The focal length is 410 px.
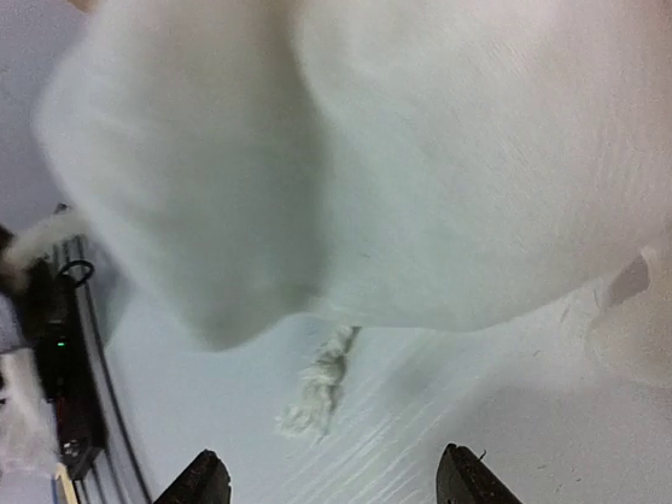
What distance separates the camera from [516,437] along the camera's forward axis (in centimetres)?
12.1

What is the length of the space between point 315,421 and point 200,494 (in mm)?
98

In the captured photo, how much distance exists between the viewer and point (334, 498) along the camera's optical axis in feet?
0.497

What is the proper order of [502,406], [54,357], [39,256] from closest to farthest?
[39,256] → [502,406] → [54,357]

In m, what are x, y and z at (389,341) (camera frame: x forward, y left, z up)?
(0.162, -0.021, -0.036)

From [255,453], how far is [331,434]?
47 mm

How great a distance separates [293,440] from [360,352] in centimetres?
5.2

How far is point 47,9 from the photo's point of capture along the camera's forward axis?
0.921 feet

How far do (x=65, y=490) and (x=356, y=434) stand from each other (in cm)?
30.1

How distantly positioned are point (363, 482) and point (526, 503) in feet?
0.212

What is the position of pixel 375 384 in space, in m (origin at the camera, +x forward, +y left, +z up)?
(0.159, -0.016, -0.053)

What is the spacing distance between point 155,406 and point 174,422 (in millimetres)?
25

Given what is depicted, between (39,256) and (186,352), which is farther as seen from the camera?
(186,352)

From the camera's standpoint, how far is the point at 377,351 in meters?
0.163

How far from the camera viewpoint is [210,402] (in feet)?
0.689

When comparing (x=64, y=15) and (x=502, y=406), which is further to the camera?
(x=64, y=15)

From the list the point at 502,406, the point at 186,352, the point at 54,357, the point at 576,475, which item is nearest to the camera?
the point at 576,475

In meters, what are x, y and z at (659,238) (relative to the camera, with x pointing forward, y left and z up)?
(0.111, -0.109, 0.005)

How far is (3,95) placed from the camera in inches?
11.80

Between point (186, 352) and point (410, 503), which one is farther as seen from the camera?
point (186, 352)

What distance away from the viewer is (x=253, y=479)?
0.178 meters

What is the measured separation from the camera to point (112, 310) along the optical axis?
31.1 centimetres

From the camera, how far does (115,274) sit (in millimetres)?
327
